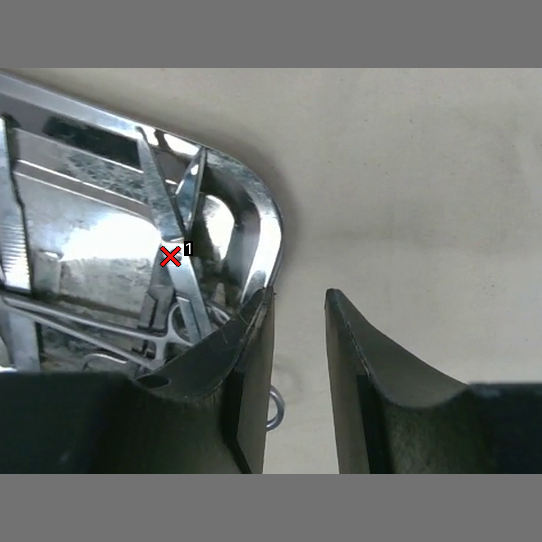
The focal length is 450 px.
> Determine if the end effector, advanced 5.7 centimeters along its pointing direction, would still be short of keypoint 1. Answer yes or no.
no
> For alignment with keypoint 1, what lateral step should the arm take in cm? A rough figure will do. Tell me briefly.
Estimate: 5 centimeters left.
